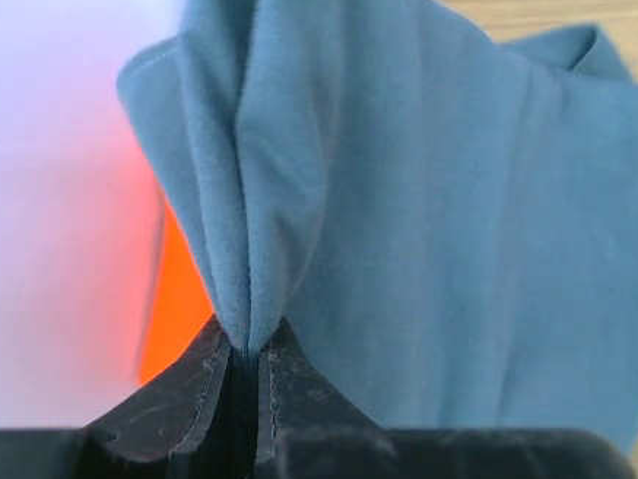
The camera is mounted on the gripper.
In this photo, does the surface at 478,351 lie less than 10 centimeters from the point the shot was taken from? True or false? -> false
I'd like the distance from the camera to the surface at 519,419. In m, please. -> 0.27 meters
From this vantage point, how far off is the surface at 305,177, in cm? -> 14 centimeters
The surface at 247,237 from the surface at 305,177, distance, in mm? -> 23 millimeters
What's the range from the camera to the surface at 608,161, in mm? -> 267 millimeters
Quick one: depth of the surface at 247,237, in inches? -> 5 inches
